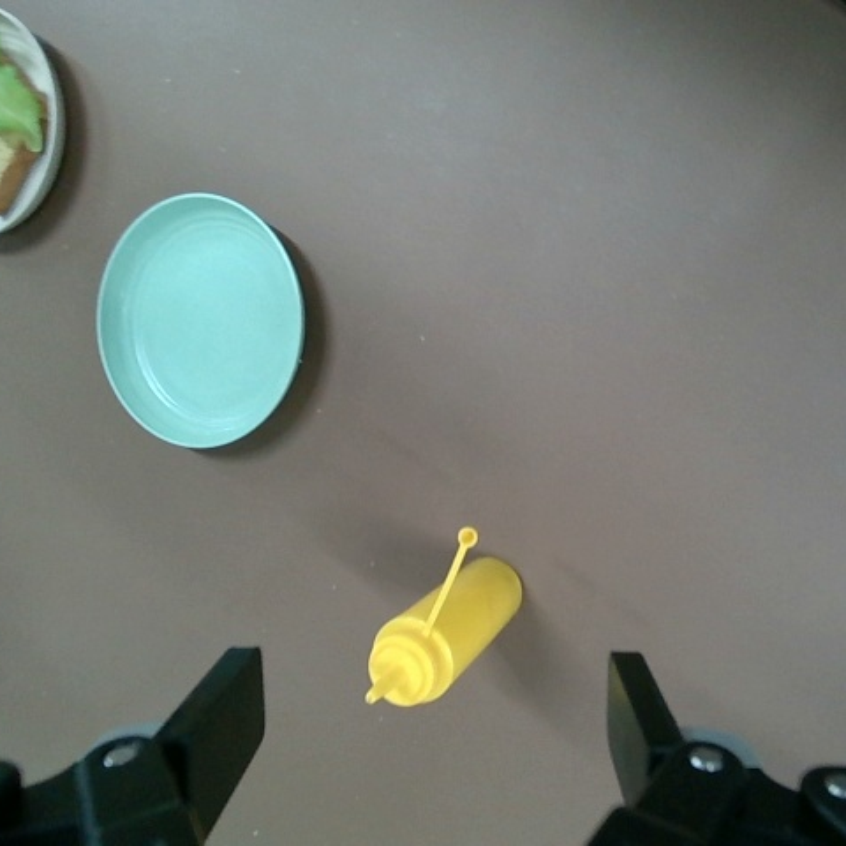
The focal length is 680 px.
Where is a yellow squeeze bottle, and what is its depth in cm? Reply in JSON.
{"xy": [448, 637], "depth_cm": 36.3}
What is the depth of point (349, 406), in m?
0.521
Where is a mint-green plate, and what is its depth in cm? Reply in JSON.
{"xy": [201, 321], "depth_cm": 55.5}
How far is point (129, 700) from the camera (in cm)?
61.3
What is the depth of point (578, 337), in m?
0.461
